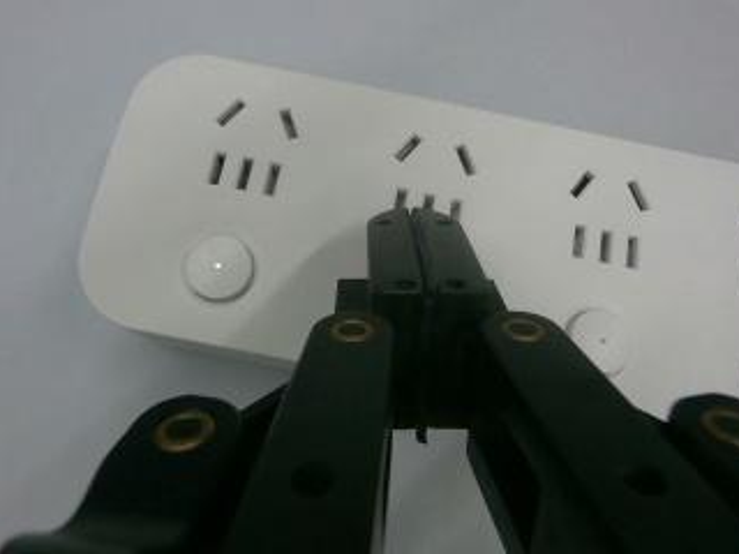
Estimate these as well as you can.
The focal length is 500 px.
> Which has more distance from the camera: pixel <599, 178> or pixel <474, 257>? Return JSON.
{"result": "pixel <599, 178>"}
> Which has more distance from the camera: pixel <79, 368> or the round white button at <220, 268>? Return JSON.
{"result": "pixel <79, 368>"}
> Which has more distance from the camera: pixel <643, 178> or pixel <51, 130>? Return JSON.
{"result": "pixel <51, 130>"}
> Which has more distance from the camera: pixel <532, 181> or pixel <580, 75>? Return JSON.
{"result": "pixel <580, 75>"}
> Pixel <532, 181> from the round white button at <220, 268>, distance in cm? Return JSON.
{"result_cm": 7.4}
